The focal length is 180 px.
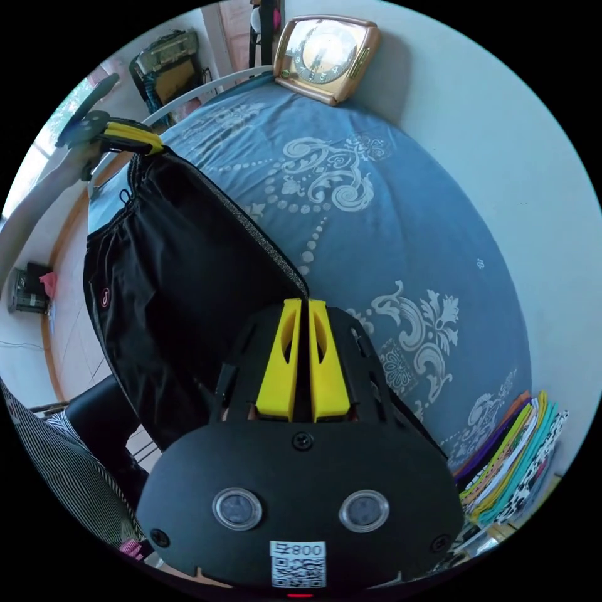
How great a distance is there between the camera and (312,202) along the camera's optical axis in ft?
1.156

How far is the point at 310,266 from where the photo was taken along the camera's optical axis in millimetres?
340

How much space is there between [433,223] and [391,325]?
29.0 cm

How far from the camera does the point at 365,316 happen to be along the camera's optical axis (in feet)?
1.089

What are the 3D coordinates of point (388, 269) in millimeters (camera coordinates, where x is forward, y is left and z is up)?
(339, -175, 75)

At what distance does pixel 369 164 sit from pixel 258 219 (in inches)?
13.04

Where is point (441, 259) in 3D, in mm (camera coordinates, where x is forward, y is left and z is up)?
(342, -329, 111)

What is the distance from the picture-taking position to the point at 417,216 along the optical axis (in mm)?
349

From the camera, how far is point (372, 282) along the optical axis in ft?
1.106

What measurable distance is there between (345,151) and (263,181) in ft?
0.808

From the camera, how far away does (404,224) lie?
347mm

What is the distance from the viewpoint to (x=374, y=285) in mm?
337

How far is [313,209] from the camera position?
35.1cm

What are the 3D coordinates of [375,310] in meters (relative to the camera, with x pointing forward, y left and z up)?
(0.333, -0.140, -0.009)

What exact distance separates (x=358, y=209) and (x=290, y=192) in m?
0.158

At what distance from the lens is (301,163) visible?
0.362 m

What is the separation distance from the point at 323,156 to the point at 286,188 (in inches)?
6.01

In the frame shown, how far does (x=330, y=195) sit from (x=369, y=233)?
0.408 feet
